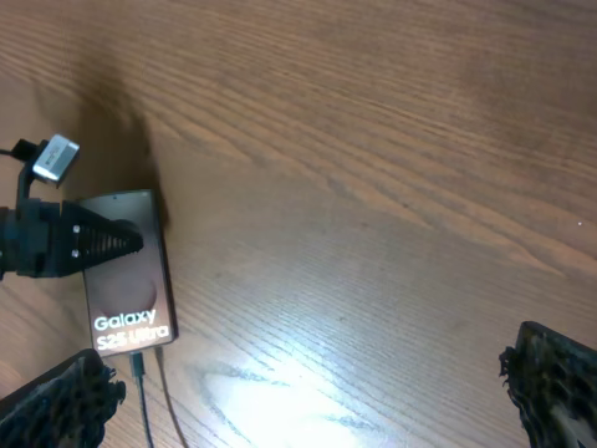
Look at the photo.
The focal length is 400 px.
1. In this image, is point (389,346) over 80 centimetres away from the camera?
Nope
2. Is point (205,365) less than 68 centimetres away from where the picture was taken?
Yep
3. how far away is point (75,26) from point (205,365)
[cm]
It comes to 43.0 centimetres.
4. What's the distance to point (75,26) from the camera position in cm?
Looks like 48.4 centimetres.
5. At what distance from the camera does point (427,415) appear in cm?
Around 34.3 centimetres.
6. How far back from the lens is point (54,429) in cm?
7.6 centimetres or so.
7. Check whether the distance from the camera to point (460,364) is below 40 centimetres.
Yep
